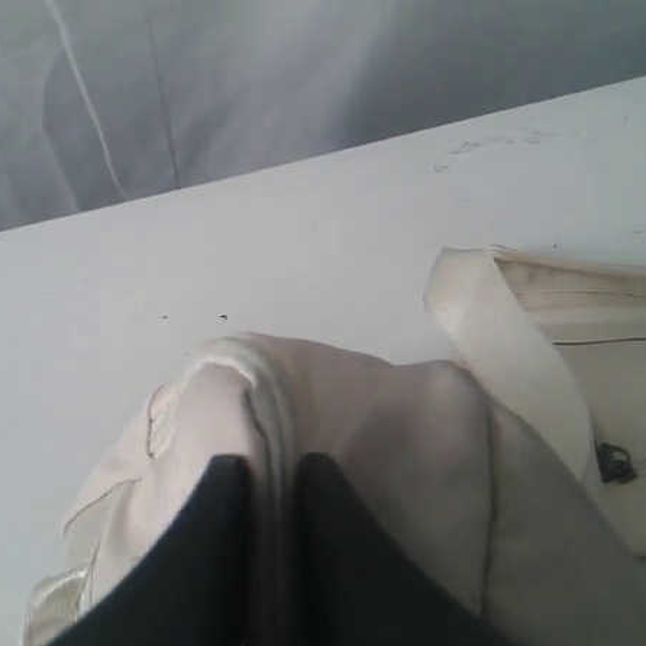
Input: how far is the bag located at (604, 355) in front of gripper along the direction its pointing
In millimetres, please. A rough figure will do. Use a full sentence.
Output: In the gripper's forward direction, the gap from the tips to the bag located at (604, 355) measures 200 millimeters.
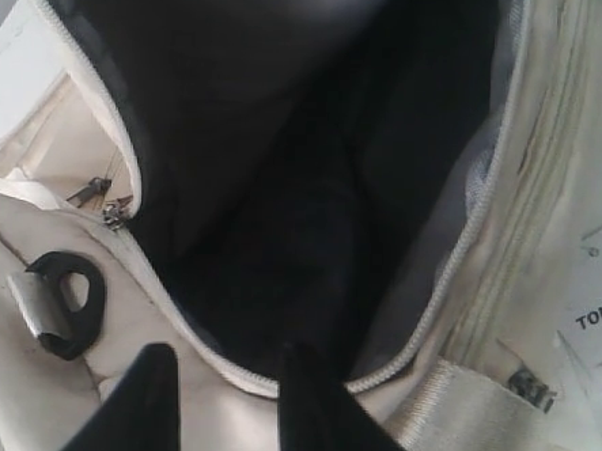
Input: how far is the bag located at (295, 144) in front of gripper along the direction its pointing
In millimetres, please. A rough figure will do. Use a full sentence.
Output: In the gripper's forward direction, the gap from the tips to the bag located at (295, 144) measures 293 millimeters.
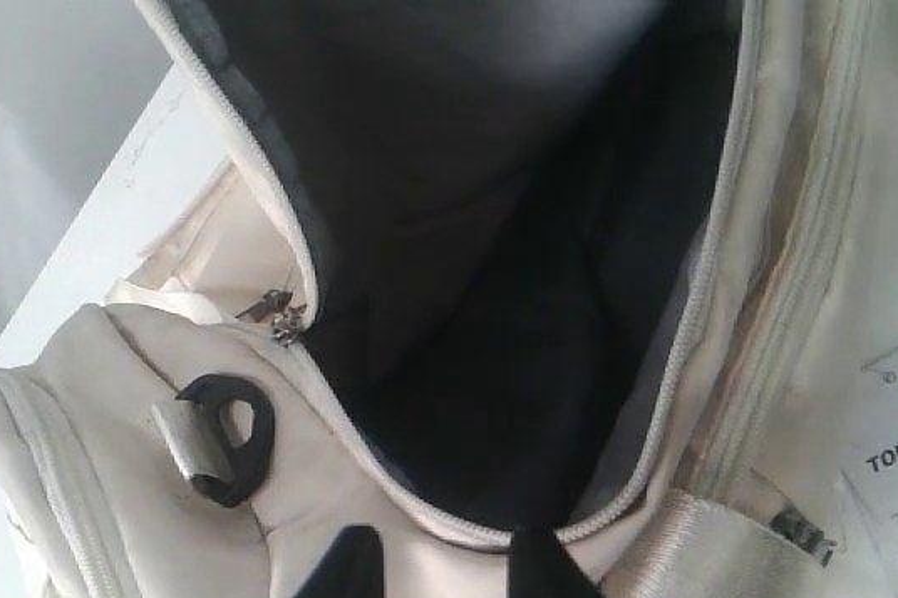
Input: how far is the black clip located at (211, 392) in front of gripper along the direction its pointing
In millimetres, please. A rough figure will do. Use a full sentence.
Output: In the gripper's forward direction, the gap from the tips to the black clip located at (211, 392) measures 138 millimeters.
